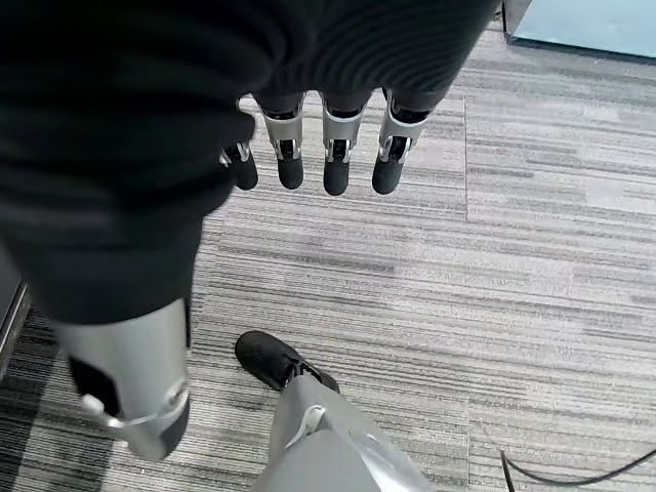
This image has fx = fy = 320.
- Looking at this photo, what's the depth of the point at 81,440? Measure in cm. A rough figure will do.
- 49 centimetres
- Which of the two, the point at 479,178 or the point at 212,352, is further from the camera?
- the point at 479,178
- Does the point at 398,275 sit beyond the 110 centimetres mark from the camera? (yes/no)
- no
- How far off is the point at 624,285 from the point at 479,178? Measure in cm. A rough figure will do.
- 31 centimetres
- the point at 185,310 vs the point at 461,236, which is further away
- the point at 461,236
